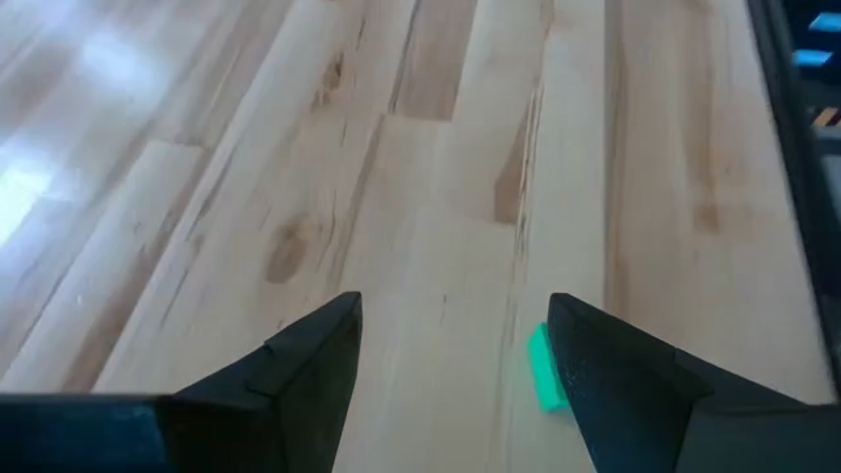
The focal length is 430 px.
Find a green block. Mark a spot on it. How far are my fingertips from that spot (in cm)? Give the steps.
Where the fingertips would meet: at (463, 314), depth: about 11.0 cm
Green block: at (553, 400), depth: about 17.0 cm
Ahead = object depth - fingertip depth = 17.0 - 11.0 = 6.0 cm
Right of the fingertips: about 4.2 cm
Down from the fingertips: about 4.5 cm
Distance = sqrt(ahead^2 + right^2 + down^2) = sqrt(6.0^2 + 4.2^2 + 4.5^2) = 8.6 cm
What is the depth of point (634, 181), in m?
0.229
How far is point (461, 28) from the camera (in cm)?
29.2
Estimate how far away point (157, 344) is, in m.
0.196
